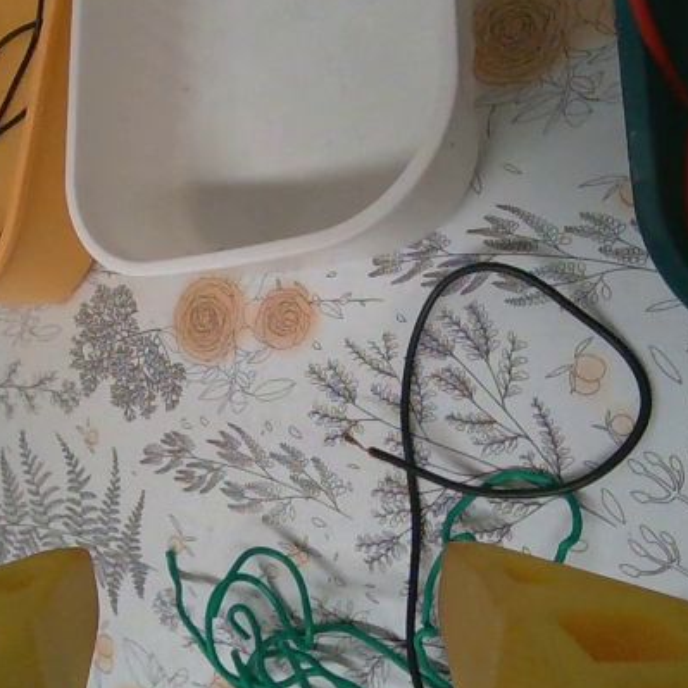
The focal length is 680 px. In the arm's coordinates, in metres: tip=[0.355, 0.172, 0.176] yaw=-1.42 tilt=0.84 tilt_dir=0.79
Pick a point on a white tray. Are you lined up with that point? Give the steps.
White tray: pixel (273, 111)
Going straight down, the gripper lands at: (531, 505)
Gap right in the image ≈ -0.093 m
Gap up in the image ≈ 0.170 m
Image right, in the arm's axes = (cos(yaw), sin(yaw)) = (cos(-1.42), sin(-1.42)) = (0.150, -0.989)
Image up, in the arm's axes = (-sin(yaw), cos(yaw)) = (0.989, 0.150)
Move = gap right × image right + gap up × image up = -0.093 × (0.150, -0.989) + 0.170 × (0.989, 0.150) = (0.154, 0.117) m
Goal = tip + move = (0.355, 0.172) + (0.154, 0.117) = (0.509, 0.289) m
Length of the move = √(0.154² + 0.117²) = 0.193 m
Lined up (within 0.02 m)? 0.193 ≥ 0.02, so no
